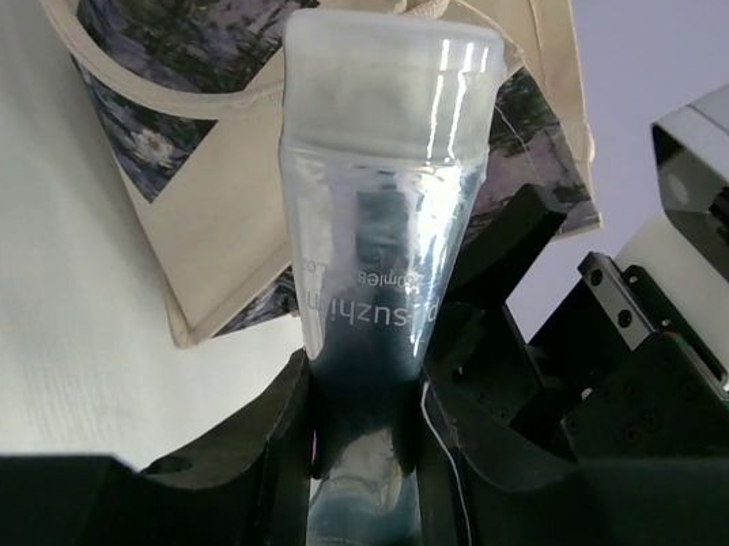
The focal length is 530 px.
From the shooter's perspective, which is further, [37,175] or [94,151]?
[94,151]

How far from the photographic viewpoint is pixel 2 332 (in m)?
0.29

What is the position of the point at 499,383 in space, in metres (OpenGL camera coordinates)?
(0.054, -0.044, -0.208)

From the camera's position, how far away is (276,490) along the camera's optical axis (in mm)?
83

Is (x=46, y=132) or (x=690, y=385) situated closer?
(x=690, y=385)

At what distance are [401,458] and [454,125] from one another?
7.8cm

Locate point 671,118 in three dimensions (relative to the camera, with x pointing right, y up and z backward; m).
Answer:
(0.084, 0.042, -0.144)

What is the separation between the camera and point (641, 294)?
0.567 feet

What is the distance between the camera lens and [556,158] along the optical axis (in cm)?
32.6

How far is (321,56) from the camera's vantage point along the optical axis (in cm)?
10.0

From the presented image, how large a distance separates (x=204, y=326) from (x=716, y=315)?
338 mm

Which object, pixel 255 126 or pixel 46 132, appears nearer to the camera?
pixel 255 126

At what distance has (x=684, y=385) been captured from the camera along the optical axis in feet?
0.46

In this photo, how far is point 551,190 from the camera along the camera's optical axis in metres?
0.34

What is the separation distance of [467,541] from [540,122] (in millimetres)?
281

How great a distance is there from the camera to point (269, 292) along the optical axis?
468 mm

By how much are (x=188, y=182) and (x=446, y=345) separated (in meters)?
0.19

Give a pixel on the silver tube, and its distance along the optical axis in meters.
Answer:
(385, 220), 0.107 meters

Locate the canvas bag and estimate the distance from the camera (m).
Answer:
(195, 302), 0.393 m
